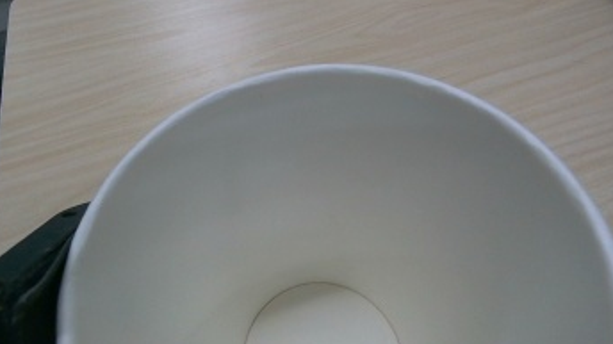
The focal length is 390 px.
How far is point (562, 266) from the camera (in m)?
0.06
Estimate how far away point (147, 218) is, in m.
0.08
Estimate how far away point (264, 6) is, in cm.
27.5
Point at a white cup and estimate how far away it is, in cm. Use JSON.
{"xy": [344, 243], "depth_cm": 11.5}
